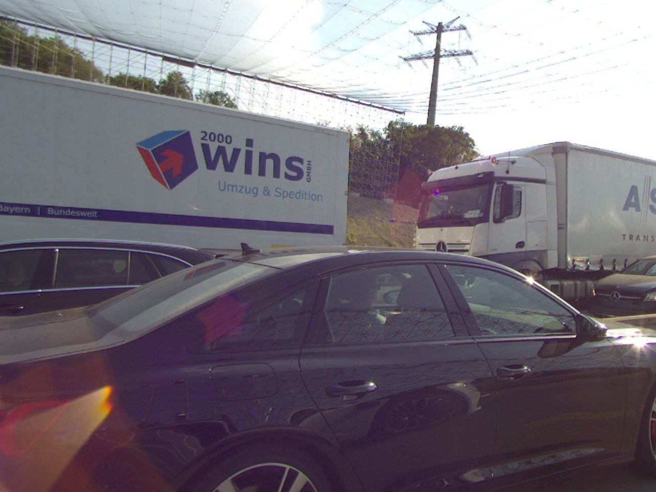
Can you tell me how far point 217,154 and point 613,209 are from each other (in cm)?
1064

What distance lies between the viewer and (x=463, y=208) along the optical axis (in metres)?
11.1

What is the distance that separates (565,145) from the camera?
39.6ft

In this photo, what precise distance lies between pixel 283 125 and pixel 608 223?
30.7ft

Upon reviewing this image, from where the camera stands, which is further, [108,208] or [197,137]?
[197,137]

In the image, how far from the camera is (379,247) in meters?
76.0

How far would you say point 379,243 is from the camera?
7702cm

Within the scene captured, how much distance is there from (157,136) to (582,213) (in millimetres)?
10192

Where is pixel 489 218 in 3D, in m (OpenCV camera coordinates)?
(3.55, -0.57, 10.90)

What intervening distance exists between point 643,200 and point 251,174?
454 inches

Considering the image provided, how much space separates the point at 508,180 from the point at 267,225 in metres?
5.82

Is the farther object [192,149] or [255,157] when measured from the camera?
[255,157]

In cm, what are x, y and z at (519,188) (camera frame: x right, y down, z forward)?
(441, -126, 1142)

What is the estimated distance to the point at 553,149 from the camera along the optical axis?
479 inches

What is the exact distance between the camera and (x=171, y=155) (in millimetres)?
7957

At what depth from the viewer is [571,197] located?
12250 mm

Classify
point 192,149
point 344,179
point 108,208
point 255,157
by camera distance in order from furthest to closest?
point 344,179
point 255,157
point 192,149
point 108,208

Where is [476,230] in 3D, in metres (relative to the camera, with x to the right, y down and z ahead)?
(3.22, -0.33, 10.81)

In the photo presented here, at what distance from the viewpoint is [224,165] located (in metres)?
8.38

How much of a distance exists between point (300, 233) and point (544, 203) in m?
6.32

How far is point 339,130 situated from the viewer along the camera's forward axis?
31.0 feet

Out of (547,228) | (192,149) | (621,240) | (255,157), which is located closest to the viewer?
(192,149)

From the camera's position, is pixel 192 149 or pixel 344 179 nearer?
pixel 192 149
